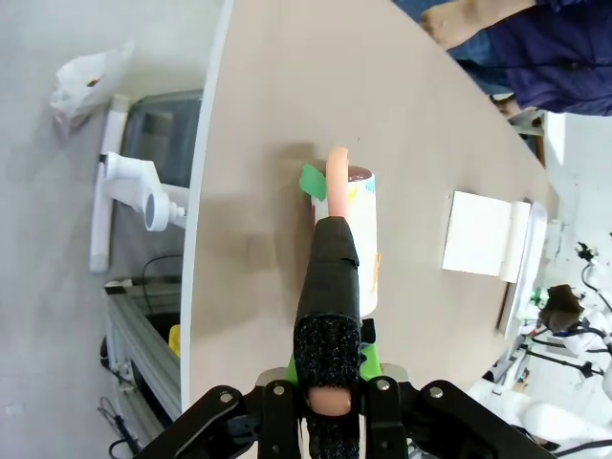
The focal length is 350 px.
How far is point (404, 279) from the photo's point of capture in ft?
1.20

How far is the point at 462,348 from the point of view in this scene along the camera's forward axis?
1.914 ft

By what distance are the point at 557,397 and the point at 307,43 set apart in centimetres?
413.6

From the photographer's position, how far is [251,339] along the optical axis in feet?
0.77

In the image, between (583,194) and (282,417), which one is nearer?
(282,417)

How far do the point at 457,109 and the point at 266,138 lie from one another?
0.968ft

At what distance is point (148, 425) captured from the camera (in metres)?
0.68

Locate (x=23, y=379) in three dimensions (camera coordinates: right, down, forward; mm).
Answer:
(-861, 438, 723)

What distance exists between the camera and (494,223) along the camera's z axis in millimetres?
411

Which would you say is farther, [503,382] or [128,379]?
[503,382]

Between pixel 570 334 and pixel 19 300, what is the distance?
67.00 inches

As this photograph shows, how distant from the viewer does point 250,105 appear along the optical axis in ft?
0.66

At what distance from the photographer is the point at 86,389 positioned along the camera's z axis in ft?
2.86

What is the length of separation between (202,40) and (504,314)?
1.17 m

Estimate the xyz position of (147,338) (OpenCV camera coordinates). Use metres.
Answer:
(-0.315, 0.204, 0.613)

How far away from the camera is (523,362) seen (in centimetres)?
223.7

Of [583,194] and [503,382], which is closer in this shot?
[503,382]
